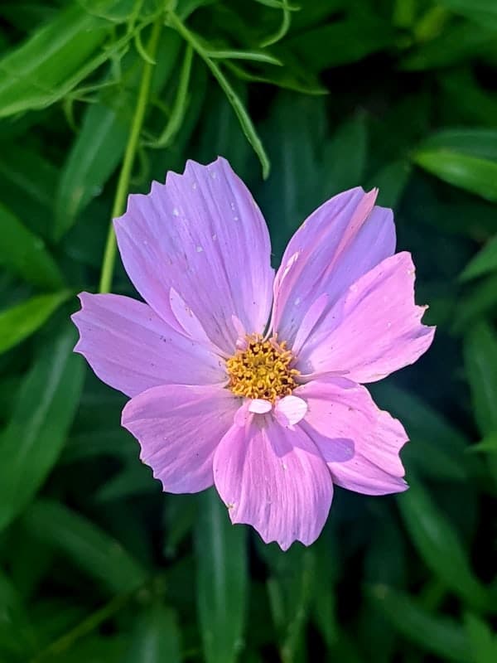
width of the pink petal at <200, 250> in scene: 1 inch
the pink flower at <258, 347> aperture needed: 3 inches
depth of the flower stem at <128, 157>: 11 inches
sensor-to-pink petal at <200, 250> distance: 10 inches
